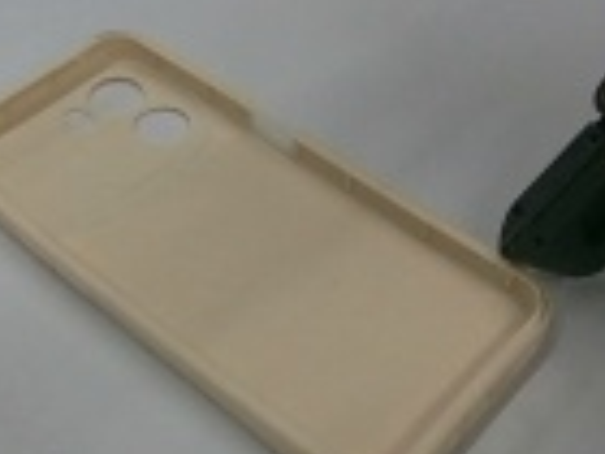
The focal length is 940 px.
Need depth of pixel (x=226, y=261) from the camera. 255 mm
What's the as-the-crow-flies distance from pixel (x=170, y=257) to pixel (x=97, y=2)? 128 mm
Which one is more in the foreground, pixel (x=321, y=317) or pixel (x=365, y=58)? Pixel (x=321, y=317)
